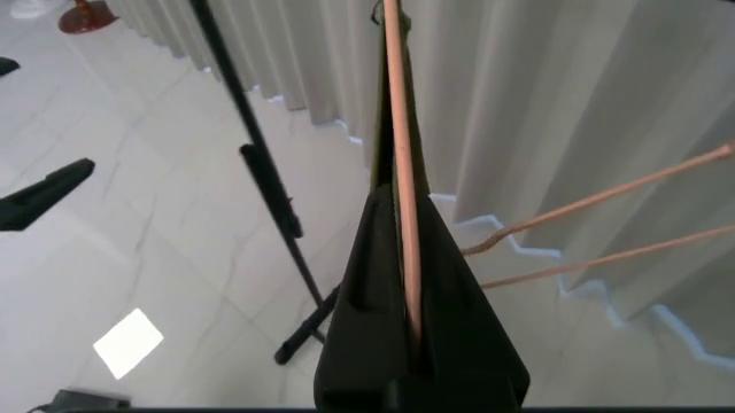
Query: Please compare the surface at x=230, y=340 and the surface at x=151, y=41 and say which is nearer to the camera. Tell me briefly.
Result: The surface at x=230, y=340 is closer to the camera.
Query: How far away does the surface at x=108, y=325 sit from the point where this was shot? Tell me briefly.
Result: Estimated at 1.219m.
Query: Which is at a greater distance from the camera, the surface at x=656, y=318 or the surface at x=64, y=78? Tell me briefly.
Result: That would be the surface at x=64, y=78.
